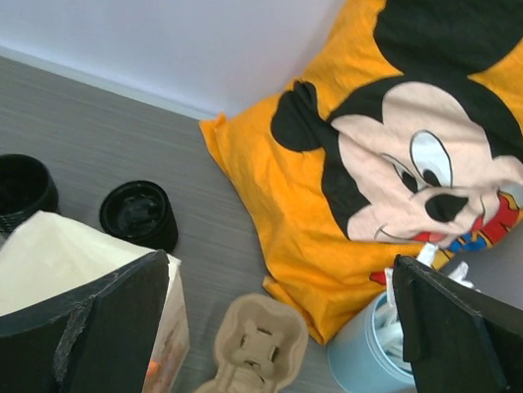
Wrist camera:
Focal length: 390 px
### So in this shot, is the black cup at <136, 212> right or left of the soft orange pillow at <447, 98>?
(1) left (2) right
(1) left

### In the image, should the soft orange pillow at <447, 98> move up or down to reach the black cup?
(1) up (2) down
(2) down

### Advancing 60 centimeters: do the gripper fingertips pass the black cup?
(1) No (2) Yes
(2) Yes

